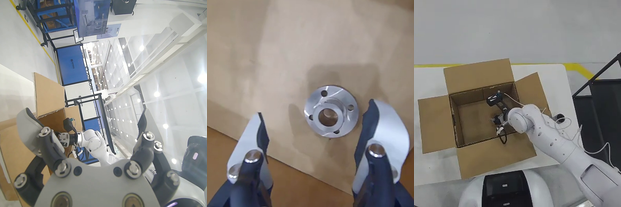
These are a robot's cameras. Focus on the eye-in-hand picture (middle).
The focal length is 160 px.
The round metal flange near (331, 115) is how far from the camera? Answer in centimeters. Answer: The camera is separated from the round metal flange near (331, 115) by 17.1 centimeters.
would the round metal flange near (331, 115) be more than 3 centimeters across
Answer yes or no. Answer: Yes
